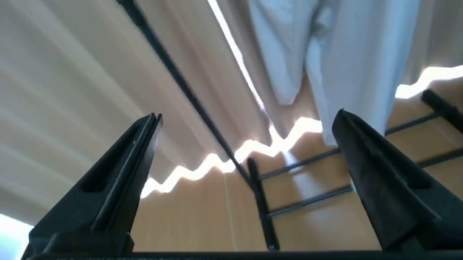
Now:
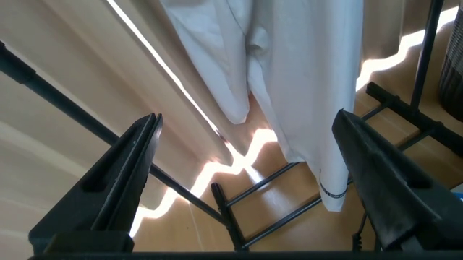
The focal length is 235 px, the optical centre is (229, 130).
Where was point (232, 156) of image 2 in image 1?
[272, 138]
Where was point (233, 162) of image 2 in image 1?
[272, 143]
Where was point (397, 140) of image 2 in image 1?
[443, 150]
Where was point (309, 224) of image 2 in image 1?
[334, 210]
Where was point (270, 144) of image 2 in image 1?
[310, 134]
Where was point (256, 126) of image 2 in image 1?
[300, 114]
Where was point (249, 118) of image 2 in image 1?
[296, 101]
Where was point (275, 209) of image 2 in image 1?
[304, 190]
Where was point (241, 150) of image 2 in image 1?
[282, 133]
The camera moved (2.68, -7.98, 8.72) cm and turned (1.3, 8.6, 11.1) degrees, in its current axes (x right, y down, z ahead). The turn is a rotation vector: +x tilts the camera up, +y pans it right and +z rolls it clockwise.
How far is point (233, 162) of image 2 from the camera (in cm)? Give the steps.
In image 1: (272, 143)
Lens distortion: small
Without the rotation = (272, 143) rotated by (-1.3, -8.6, -11.1) degrees = (239, 143)
Parallax in y = 143 − 162 = -19 px
Pixels from centre = 143 − 130 = 13 px
Depth = (focal length × move down − pixels from centre × move ahead) / parallax = (235 × (-7.98) − 13 × 8.72) / (-19) = (-1875.3 − 113.36) / (-19) = -1988.66 / (-19) = 104.7 cm
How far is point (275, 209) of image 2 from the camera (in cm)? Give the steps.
In image 1: (304, 190)
Lens distortion: small
Without the rotation = (304, 190) rotated by (-1.3, -8.6, -11.1) degrees = (277, 182)
Parallax in y = 182 − 209 = -27 px
Pixels from centre = 182 − 130 = 52 px
Depth = (focal length × move down − pixels from centre × move ahead) / parallax = (235 × (-7.98) − 52 × 8.72) / (-27) = (-1875.3 − 453.44) / (-27) = -2328.74 / (-27) = 86.2 cm
